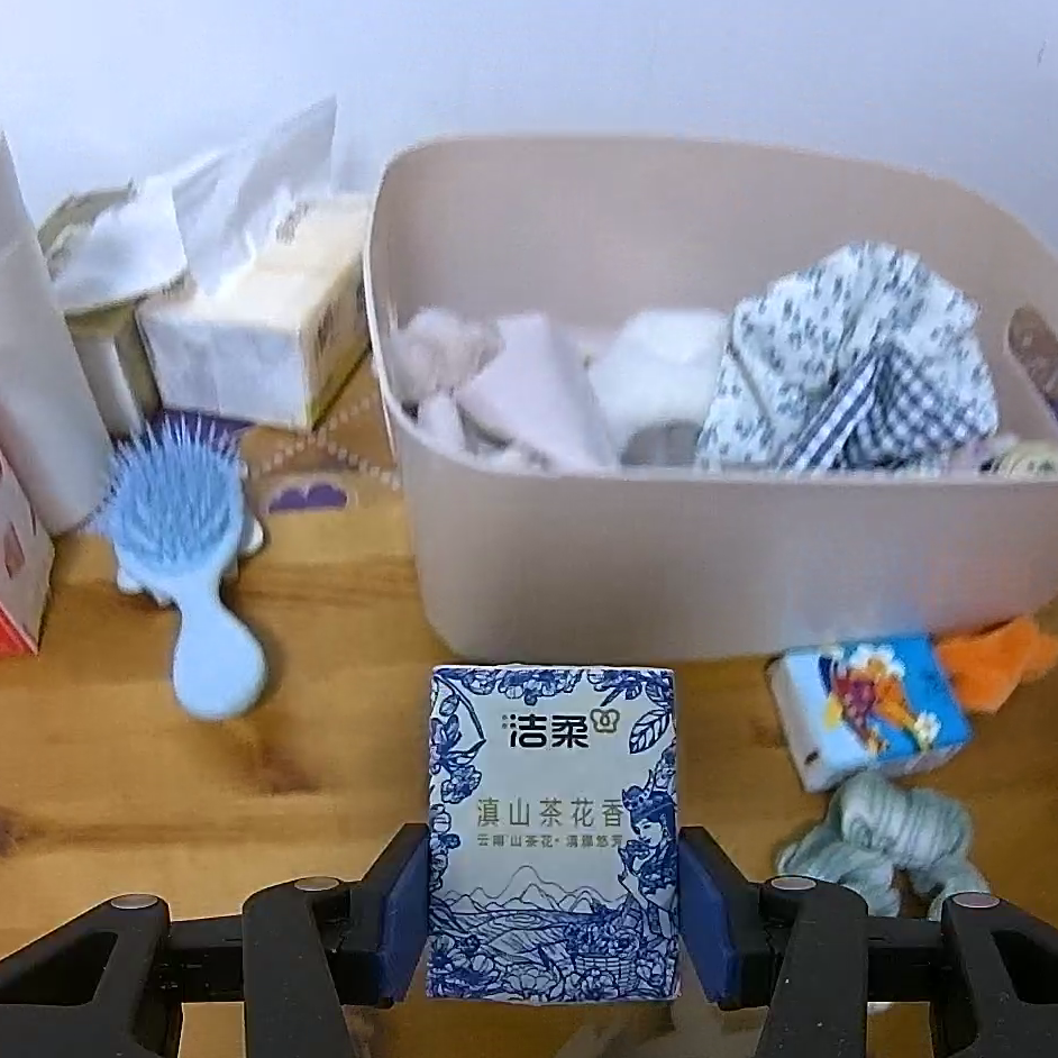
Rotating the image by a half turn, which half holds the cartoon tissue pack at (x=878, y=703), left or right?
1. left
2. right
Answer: 1. left
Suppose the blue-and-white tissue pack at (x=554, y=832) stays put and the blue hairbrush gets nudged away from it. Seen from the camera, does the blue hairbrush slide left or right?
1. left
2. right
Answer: 1. left
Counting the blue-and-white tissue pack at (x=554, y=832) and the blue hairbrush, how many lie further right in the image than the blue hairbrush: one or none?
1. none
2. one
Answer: 2. one
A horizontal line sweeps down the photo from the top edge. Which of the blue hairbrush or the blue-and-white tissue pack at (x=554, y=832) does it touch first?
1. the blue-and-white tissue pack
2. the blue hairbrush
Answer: 2. the blue hairbrush
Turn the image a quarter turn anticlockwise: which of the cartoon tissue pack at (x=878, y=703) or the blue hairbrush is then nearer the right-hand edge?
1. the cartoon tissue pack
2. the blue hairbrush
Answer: 1. the cartoon tissue pack
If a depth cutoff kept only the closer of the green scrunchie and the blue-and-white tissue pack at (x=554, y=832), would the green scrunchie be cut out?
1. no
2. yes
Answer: 2. yes
